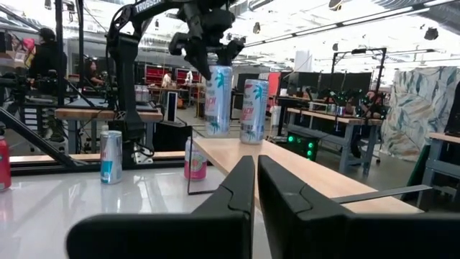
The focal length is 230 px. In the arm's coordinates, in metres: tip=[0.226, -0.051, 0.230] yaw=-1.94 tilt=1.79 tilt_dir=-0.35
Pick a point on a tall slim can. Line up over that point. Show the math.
Tall slim can: at (218, 101)
Spot straight below the gripper: below the image
Gap right in the image ~ -0.038 m
Gap up in the image ~ 0.394 m
Image right, in the arm's axes = (cos(yaw), sin(yaw)) = (cos(-1.94), sin(-1.94)) = (-0.361, -0.933)
Image up, in the arm's axes = (-sin(yaw), cos(yaw)) = (0.933, -0.361)
Move = gap right * image right + gap up * image up = -0.038 * (-0.361, -0.933) + 0.394 * (0.933, -0.361) = (0.381, -0.107) m
Target = tip + move = (0.226, -0.051) + (0.381, -0.107) = (0.607, -0.158) m
Length of the move = sqrt(0.381**2 + (-0.107)**2) = 0.396 m
Lined up before the move (within 0.02 m)? 0.396 >= 0.02, so no
